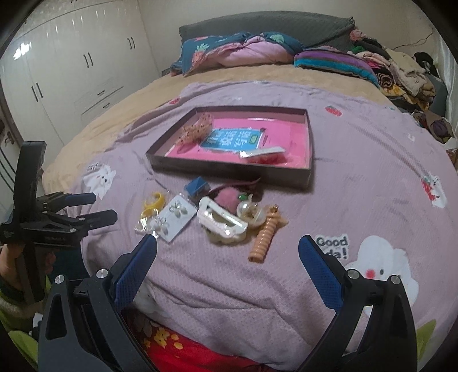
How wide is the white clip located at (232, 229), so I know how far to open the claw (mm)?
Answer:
32
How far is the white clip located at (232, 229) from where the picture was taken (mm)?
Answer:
209
